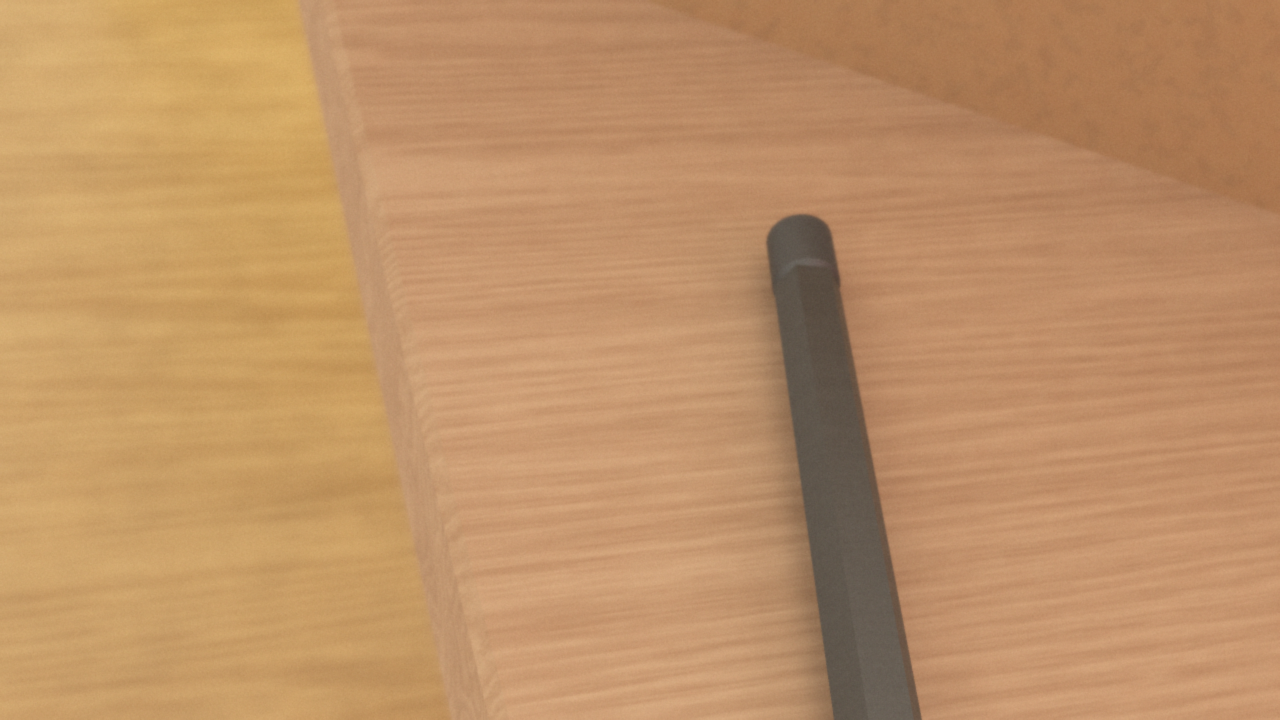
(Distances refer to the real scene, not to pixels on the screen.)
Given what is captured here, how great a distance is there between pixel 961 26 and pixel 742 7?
44mm

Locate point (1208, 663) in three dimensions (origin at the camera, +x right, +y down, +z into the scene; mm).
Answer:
(75, 40, 209)

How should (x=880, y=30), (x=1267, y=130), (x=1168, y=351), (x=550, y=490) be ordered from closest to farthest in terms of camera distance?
(x=550, y=490) < (x=1168, y=351) < (x=1267, y=130) < (x=880, y=30)

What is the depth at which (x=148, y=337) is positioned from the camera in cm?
111.8

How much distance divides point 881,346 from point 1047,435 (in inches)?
1.14

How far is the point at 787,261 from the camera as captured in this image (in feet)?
0.81

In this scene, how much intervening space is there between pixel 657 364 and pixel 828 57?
102 mm

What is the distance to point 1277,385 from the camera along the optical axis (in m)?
0.26

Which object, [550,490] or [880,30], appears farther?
[880,30]

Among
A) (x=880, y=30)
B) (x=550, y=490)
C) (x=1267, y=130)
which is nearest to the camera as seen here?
(x=550, y=490)

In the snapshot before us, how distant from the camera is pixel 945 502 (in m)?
0.23

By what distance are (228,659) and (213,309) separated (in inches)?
12.48

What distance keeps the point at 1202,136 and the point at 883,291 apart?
76 mm

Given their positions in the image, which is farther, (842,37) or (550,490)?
(842,37)

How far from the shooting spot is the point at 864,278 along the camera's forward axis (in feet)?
0.86

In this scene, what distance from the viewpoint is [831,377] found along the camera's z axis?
0.23 m

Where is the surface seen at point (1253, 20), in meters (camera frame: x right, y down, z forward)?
(0.106, -0.059, 0.275)

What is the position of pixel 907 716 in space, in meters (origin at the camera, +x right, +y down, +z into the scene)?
(0.031, 0.041, 0.184)

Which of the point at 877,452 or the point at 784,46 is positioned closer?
the point at 877,452

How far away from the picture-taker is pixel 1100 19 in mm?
287

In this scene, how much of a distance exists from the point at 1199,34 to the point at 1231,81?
0.01 m

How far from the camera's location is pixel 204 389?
3.564ft

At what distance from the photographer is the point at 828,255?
25.0 centimetres
